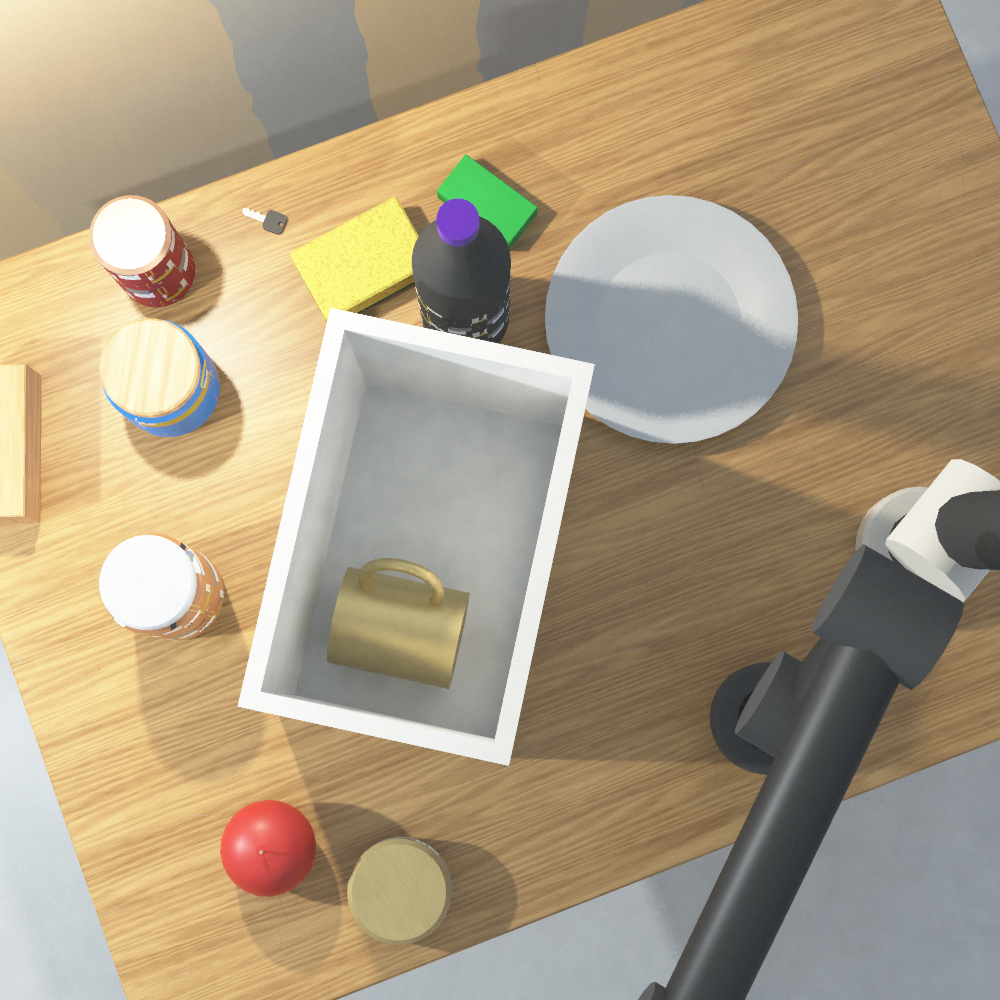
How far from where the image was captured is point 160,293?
1.486 m

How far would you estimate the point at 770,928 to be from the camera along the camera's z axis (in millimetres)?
1227

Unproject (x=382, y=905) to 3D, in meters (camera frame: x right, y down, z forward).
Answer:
(-0.096, 0.330, 1.438)

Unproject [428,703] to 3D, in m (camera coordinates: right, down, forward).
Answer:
(-0.060, 0.172, 1.489)

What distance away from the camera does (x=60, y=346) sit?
1.529 m

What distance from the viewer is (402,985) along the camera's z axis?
2077mm

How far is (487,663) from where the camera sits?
1494mm

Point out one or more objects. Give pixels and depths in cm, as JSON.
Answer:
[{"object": "jar", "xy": [159, 377], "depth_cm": 142.6}]

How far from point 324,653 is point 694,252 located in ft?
1.543

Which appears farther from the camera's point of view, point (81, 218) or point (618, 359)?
point (81, 218)

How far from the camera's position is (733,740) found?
1.454 m

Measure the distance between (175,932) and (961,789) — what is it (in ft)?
3.404

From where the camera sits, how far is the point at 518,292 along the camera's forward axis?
5.037 feet

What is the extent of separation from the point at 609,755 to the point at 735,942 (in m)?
0.286

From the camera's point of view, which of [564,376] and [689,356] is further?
[689,356]

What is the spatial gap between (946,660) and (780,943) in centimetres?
70.3

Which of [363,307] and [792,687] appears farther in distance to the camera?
[363,307]

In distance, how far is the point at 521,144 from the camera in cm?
155.1
